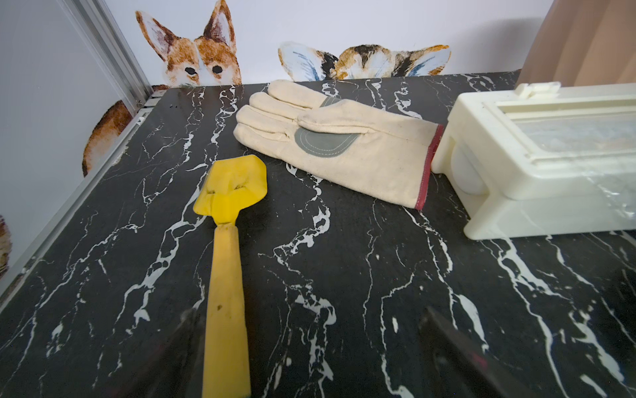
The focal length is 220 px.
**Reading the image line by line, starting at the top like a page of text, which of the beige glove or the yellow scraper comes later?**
the yellow scraper

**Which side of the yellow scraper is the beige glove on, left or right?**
right

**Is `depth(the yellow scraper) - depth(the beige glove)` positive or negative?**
negative

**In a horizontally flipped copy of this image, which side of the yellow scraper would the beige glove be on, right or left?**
left

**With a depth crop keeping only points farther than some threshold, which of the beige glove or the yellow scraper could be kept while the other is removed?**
the beige glove

